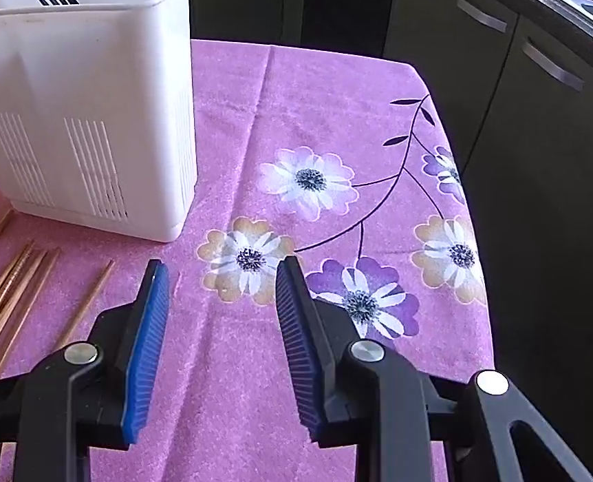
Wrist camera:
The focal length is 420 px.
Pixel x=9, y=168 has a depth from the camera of 8.5 inches.
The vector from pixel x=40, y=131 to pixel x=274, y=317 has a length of 6.5 inches.
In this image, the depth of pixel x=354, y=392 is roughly 3.2 inches.
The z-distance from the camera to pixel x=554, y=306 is 23.7 inches.
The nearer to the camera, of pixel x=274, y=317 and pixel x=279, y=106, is pixel x=274, y=317.
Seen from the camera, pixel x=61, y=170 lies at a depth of 8.3 inches.
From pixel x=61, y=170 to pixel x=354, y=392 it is 8.1 inches.
